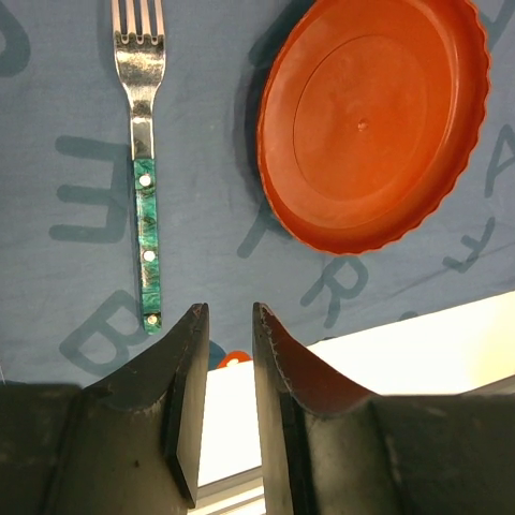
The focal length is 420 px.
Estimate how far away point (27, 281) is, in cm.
23.7
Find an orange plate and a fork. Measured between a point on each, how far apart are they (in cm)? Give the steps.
Orange plate: pixel (372, 115), depth ≈ 27.6 cm
Fork: pixel (138, 48), depth ≈ 20.8 cm
Difference across the image ≈ 14.1 cm
Depth difference = 27.6 − 20.8 = 6.8 cm
Straight-line distance = √(difference across the image² + depth difference²) = √(14.1² + 6.8²) = 15.7 cm
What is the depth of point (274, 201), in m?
0.260
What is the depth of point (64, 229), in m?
0.233
